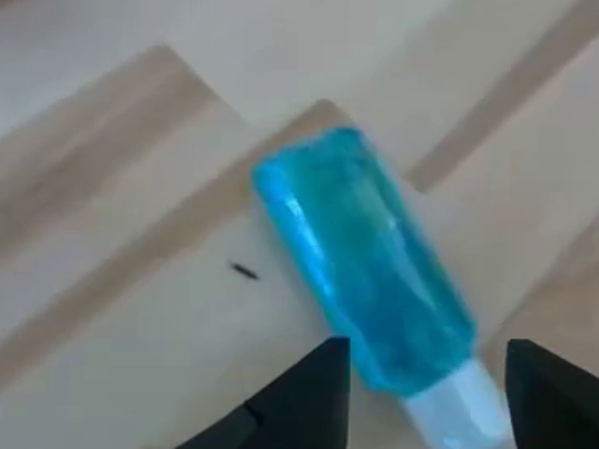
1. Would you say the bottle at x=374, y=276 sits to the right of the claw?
No.
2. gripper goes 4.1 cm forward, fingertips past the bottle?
Yes.
